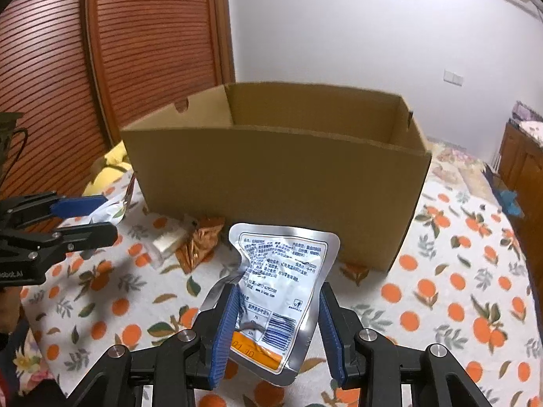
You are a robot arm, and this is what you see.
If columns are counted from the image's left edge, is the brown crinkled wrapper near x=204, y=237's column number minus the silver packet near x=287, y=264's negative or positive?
Negative.
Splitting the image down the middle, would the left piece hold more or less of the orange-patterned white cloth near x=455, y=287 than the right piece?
Less.
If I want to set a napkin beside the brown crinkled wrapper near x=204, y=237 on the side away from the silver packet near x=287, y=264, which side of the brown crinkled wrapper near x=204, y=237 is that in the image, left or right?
Left.
